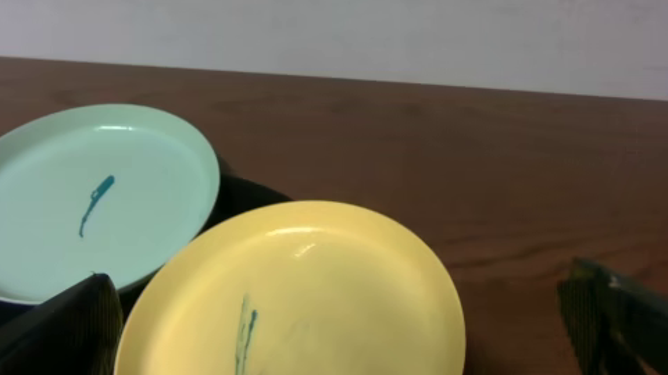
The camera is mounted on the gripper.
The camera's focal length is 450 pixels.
| the yellow plate located at 303,306 left-right relation to gripper | left |
| tool tip to the yellow plate located at 303,306 along axis (cm) | 13.1 |
